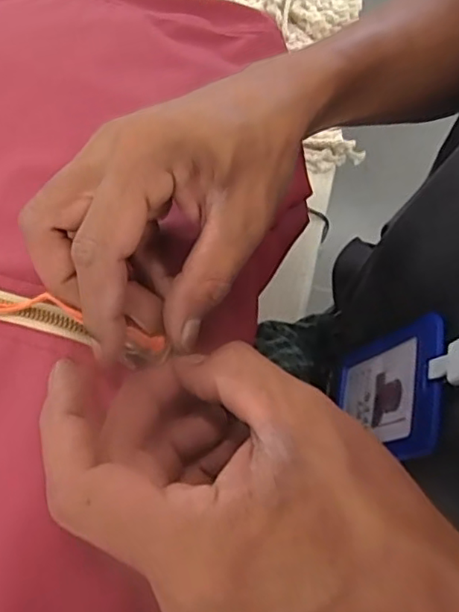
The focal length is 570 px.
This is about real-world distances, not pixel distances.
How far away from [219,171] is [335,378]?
0.771 feet

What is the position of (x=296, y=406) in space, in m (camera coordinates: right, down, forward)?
(0.021, 0.030, 0.211)

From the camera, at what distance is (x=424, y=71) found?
307 millimetres

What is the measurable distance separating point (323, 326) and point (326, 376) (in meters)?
0.05

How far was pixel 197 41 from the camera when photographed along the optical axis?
0.38m

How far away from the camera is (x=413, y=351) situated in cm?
32.6

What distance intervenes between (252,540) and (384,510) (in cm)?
4.2

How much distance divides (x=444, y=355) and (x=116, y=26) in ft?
0.94

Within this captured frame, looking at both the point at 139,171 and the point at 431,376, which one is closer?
the point at 139,171

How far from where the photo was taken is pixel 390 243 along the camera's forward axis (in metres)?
0.34

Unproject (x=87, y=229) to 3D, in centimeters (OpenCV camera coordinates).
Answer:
(-5.2, -2.8, 20.2)

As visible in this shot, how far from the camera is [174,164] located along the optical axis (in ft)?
0.67

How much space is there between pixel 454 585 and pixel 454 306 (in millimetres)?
127

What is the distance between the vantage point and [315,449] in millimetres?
202

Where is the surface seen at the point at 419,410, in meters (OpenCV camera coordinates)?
(0.088, 0.044, 0.306)

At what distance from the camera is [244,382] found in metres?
0.22

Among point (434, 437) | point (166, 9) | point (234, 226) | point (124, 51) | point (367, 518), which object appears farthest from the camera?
point (166, 9)

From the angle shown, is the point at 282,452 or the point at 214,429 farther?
the point at 214,429

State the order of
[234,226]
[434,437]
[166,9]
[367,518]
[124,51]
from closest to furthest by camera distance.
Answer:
[367,518]
[234,226]
[434,437]
[124,51]
[166,9]

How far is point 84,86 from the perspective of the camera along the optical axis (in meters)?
0.33

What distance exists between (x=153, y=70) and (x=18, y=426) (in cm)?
23.0

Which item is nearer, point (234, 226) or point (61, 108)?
point (234, 226)

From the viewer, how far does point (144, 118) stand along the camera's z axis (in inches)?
8.18
